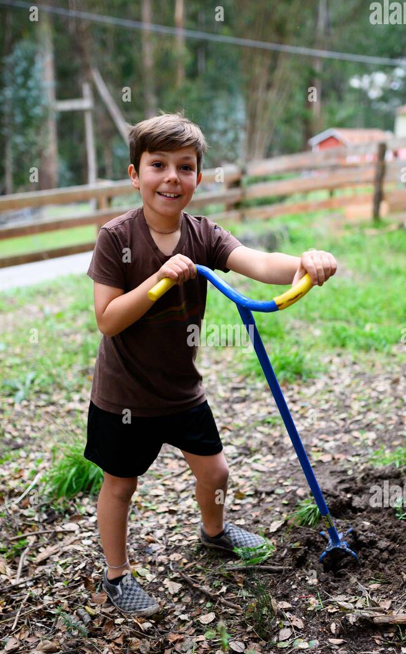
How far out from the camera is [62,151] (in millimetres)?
23722

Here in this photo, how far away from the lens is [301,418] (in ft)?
12.4

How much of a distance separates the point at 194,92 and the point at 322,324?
17973 millimetres

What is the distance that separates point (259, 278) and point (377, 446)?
5.29ft

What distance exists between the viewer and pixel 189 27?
22142mm

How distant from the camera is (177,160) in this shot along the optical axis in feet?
6.76

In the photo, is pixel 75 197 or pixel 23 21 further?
pixel 23 21

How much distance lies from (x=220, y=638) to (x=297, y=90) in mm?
23240

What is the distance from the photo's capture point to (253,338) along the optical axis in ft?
6.73

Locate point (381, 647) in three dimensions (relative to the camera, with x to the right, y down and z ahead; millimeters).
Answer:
(573, 1027, 1992)

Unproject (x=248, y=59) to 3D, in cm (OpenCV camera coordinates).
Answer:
(146, -850, 2097)

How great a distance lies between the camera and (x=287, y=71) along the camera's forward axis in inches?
833

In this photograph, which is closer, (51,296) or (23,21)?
(51,296)

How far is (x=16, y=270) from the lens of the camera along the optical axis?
8.59m

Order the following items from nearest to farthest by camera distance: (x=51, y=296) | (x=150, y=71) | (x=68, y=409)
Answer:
(x=68, y=409), (x=51, y=296), (x=150, y=71)

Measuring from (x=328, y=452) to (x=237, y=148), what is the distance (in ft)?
68.2

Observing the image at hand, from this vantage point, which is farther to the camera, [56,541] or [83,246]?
[83,246]

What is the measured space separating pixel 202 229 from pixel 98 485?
1.52 meters

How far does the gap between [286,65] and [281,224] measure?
14.7 m

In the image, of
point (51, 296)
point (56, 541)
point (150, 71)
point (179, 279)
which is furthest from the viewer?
point (150, 71)

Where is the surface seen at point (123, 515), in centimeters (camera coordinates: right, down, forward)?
(-29, 69, 233)

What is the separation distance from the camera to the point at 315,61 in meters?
23.6

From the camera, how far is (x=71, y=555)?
272 centimetres
